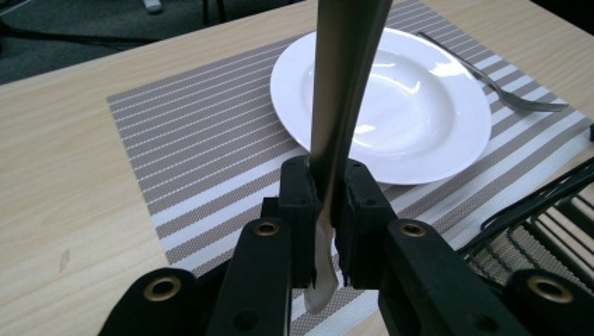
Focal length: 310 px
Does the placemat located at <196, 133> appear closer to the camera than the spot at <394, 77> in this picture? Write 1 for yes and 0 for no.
1

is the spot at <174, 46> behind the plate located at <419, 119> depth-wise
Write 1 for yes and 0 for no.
1

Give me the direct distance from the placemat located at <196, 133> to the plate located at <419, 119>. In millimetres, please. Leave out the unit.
224

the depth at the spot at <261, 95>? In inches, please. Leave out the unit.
12.8

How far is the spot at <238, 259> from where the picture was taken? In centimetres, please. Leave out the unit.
6.2

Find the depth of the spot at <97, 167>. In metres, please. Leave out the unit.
0.265

